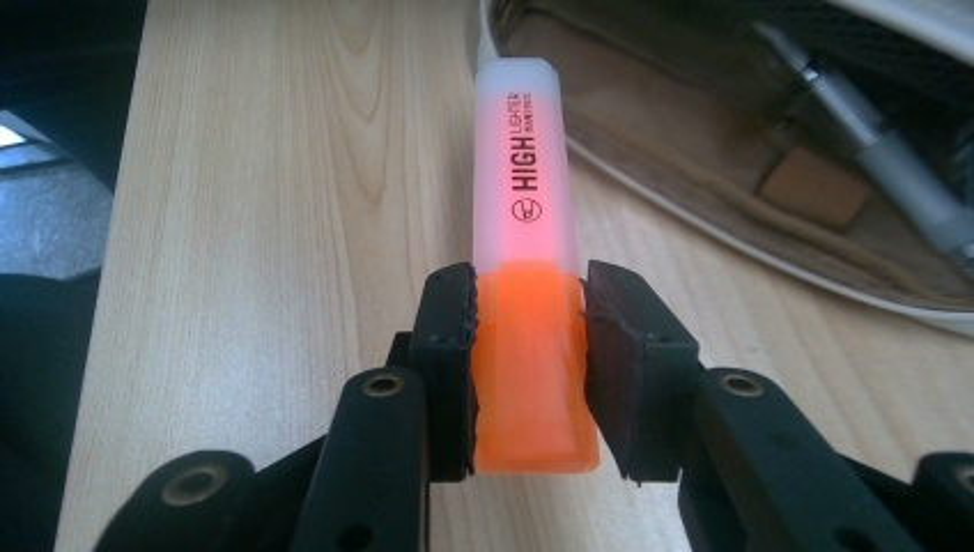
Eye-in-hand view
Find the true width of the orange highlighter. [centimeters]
Around 2 cm

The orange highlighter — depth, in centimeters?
Around 8 cm

